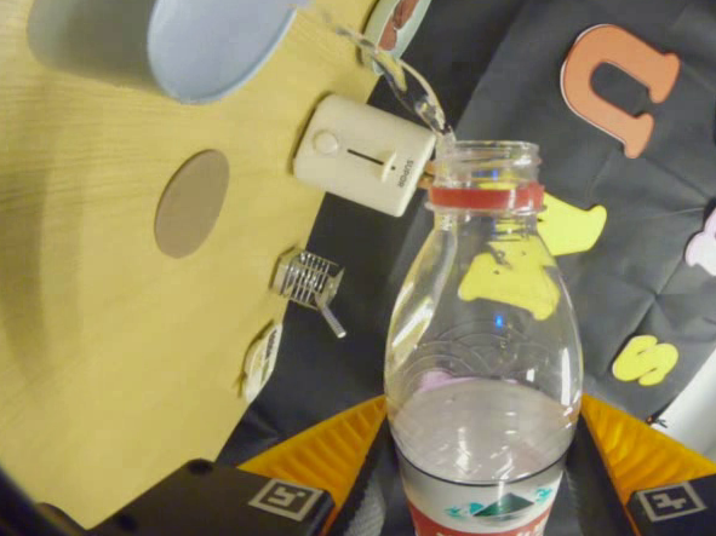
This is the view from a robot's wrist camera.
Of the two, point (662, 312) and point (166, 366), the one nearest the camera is point (166, 366).
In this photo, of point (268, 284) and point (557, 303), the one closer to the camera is point (557, 303).
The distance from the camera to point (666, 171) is 0.741m.
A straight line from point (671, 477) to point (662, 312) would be 1.194m long.
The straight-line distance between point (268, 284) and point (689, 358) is 1.379m.
